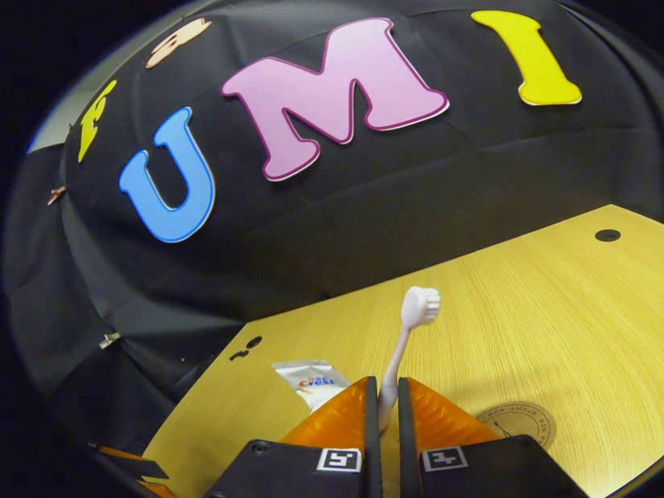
range to the point at (343, 245): 526 mm
depth separation the point at (288, 113) to the point at (226, 359): 195 mm
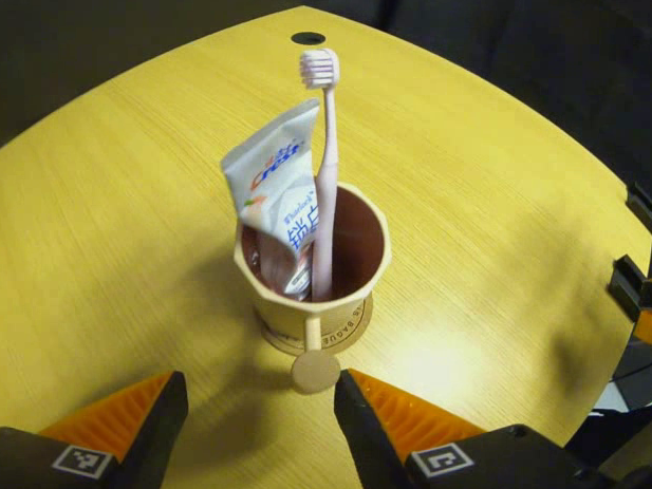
range to the point at (182, 25): 355 mm
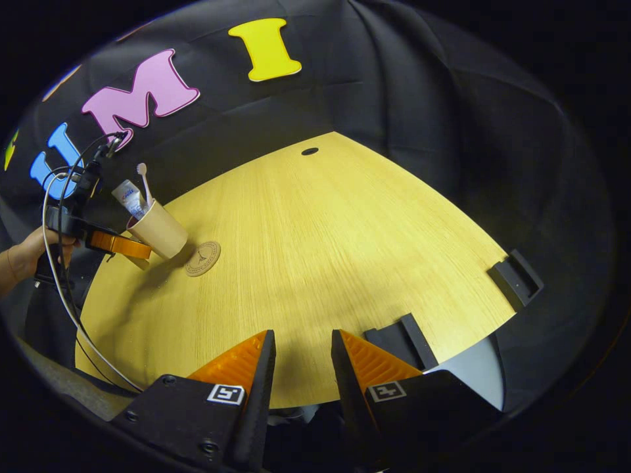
range to the table at (330, 249): 276 mm
